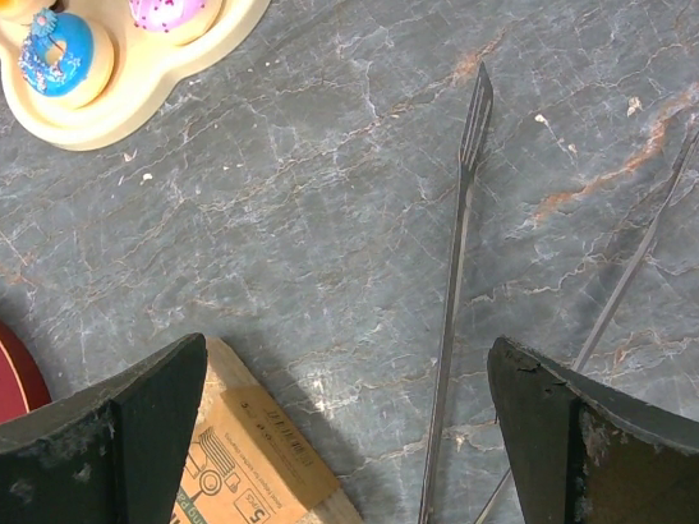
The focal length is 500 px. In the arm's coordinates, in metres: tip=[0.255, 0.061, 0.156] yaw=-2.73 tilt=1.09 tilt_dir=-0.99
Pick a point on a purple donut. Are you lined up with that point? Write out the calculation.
Purple donut: at (162, 5)
Going straight down, the gripper lands at: (424, 361)
Offset right in the image: about -0.160 m
Offset up in the image: about 0.237 m
Image right, in the arm's axes = (cos(yaw), sin(yaw)) = (cos(-2.73), sin(-2.73)) = (-0.916, -0.400)
Image up, in the arm's axes = (-sin(yaw), cos(yaw)) = (0.400, -0.916)
Move = offset right * image right + offset up * image up = -0.160 * (-0.916, -0.400) + 0.237 * (0.400, -0.916) = (0.241, -0.153) m
Goal = tip + move = (0.255, 0.061) + (0.241, -0.153) = (0.496, -0.092) m
Length of the move = sqrt(0.241^2 + (-0.153)^2) = 0.285 m
Lined up (within 0.02 m)? 0.285 >= 0.02, so no
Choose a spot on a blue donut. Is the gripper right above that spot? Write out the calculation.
Blue donut: at (54, 30)
Going straight down, the gripper lands at: (424, 361)
Offset right in the image: about -0.250 m
Offset up in the image: about 0.237 m
Image right, in the arm's axes = (cos(yaw), sin(yaw)) = (cos(-2.73), sin(-2.73)) = (-0.916, -0.400)
Image up, in the arm's axes = (-sin(yaw), cos(yaw)) = (0.400, -0.916)
Move = offset right * image right + offset up * image up = -0.250 * (-0.916, -0.400) + 0.237 * (0.400, -0.916) = (0.324, -0.117) m
Goal = tip + move = (0.255, 0.061) + (0.324, -0.117) = (0.579, -0.056) m
Length of the move = sqrt(0.324^2 + (-0.117)^2) = 0.344 m
Lined up (within 0.02 m)? 0.344 >= 0.02, so no
